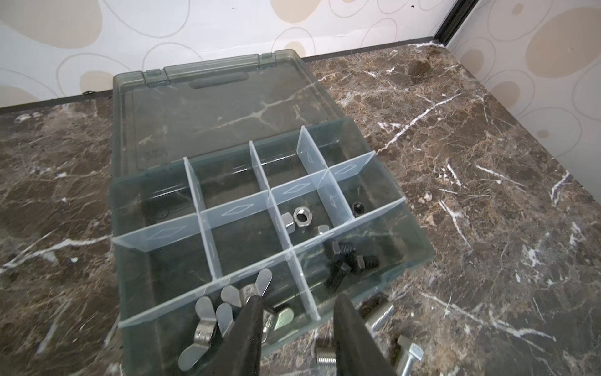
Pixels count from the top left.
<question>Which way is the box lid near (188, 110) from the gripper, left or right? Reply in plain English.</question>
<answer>Left.</answer>
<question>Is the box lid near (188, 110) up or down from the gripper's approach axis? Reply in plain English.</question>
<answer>In the end effector's frame, pointing straight at the box lid near (188, 110) requires the gripper to move up.</answer>
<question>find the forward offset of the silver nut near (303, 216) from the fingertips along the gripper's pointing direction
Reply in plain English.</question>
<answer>16.7 cm forward.</answer>
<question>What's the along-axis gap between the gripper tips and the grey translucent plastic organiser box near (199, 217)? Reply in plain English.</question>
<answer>I'd say 10.5 cm.</answer>
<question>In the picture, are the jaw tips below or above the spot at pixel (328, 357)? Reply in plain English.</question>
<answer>The jaw tips appear above the spot at pixel (328, 357) in the picture.</answer>
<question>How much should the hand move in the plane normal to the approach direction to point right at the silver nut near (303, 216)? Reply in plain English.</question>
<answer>The alignment correction needed for the silver nut near (303, 216) in gripper coordinates is 0.7 cm right and 6.8 cm down.</answer>
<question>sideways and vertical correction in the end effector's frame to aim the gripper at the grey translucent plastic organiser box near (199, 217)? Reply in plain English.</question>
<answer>The gripper should go 9.4 cm left and 2.7 cm down.</answer>
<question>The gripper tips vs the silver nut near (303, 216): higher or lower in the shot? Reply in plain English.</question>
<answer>In the shot, the gripper tips appear lower than the silver nut near (303, 216).</answer>
